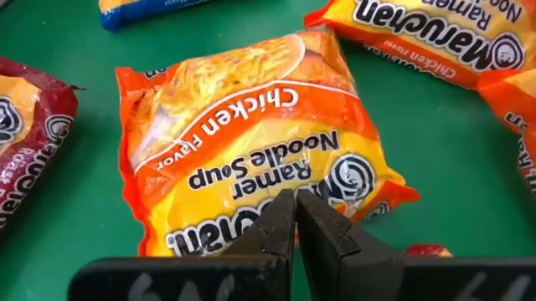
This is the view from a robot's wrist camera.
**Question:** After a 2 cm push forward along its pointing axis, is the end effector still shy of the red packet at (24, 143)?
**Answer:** Yes.

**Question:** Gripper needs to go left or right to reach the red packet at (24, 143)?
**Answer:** Left.

